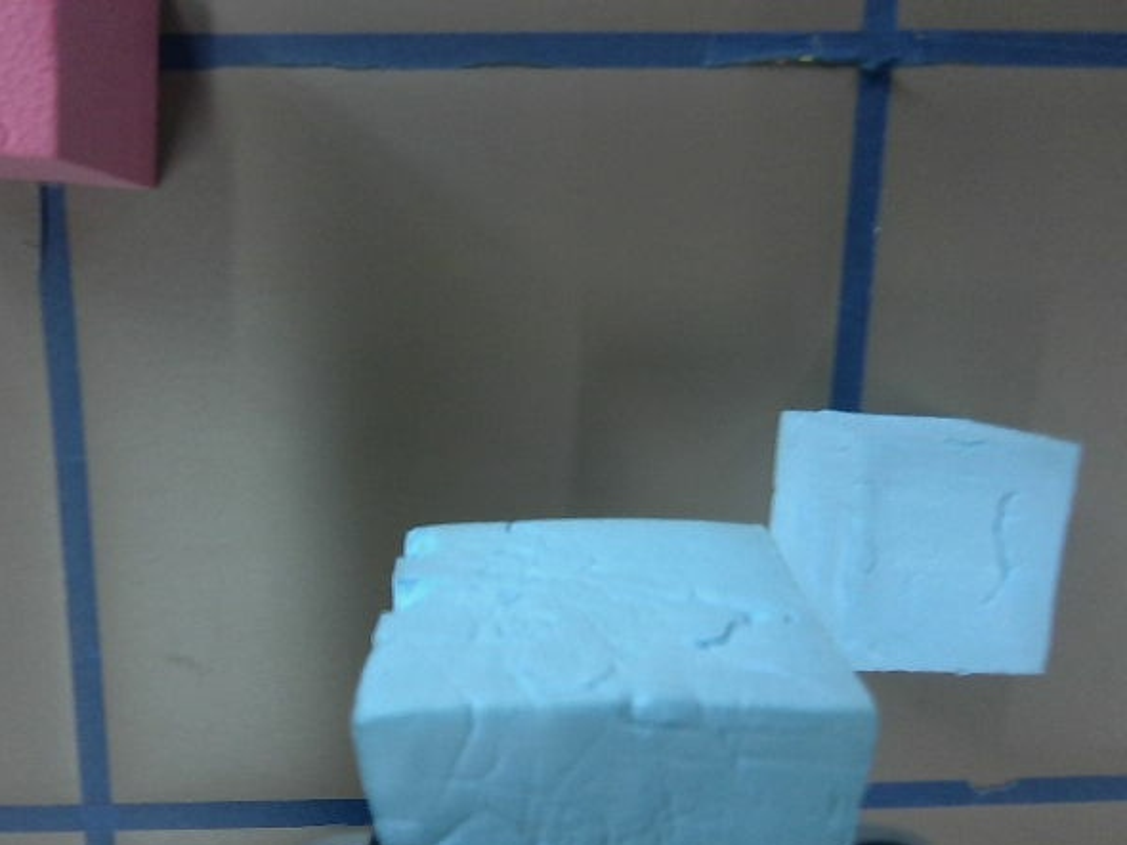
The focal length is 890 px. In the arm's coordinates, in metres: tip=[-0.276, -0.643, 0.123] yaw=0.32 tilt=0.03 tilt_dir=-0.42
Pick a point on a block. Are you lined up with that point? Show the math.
Block: pixel (921, 526)
Spot straight below the gripper: (553, 589)
Gap right in the image ~ 0.090 m
Gap up in the image ~ 0.030 m
Image right, in the arm's axes = (cos(yaw), sin(yaw)) = (cos(0.32), sin(0.32)) = (0.949, 0.315)
Image up, in the arm's axes = (-sin(yaw), cos(yaw)) = (-0.315, 0.949)
Move = gap right * image right + gap up * image up = 0.090 * (0.949, 0.315) + 0.030 * (-0.315, 0.949) = (0.076, 0.057) m
Target = tip + move = (-0.276, -0.643) + (0.076, 0.057) = (-0.200, -0.586) m
Length of the move = sqrt(0.076**2 + 0.057**2) = 0.095 m
Lined up (within 0.02 m)? 0.095 >= 0.02, so no
